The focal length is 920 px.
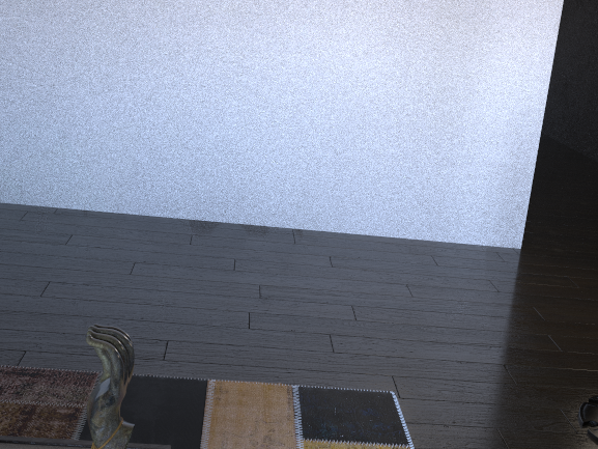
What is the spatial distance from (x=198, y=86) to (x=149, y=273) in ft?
3.36

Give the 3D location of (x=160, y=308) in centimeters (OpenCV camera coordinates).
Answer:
(-46, 28, 307)

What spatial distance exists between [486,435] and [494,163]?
6.72ft

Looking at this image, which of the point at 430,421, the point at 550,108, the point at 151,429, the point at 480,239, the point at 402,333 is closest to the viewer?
the point at 151,429

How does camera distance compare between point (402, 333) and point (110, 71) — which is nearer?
point (402, 333)

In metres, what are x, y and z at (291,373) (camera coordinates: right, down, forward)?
(-0.02, 0.43, 2.66)

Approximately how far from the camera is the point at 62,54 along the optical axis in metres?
4.01

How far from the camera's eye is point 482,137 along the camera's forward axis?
165 inches

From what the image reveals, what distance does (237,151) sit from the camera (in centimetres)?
415

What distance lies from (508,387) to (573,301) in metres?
1.03

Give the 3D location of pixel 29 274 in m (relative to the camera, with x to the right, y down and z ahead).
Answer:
(-0.94, 0.17, 3.27)

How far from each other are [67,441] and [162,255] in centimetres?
231

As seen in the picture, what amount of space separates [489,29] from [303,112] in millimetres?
912

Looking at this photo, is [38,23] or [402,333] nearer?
[402,333]

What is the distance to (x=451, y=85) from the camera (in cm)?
412

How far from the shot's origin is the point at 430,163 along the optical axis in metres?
4.21

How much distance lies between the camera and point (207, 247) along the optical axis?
12.5ft

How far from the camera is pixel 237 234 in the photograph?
13.3 ft

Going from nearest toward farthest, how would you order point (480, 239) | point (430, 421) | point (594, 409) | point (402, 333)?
point (430, 421) → point (594, 409) → point (402, 333) → point (480, 239)

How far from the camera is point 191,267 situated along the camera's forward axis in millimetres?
3543

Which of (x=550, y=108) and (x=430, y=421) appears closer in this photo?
(x=430, y=421)

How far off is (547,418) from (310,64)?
2.08 m

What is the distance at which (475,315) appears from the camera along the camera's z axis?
3326mm
